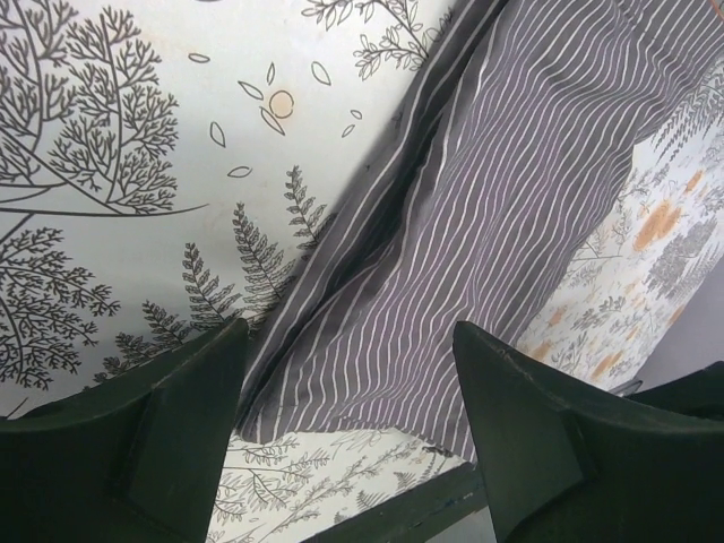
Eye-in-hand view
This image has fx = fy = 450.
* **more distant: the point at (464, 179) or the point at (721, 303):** point at (721, 303)
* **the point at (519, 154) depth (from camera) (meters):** 0.183
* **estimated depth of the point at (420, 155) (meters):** 0.154
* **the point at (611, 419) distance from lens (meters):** 0.067
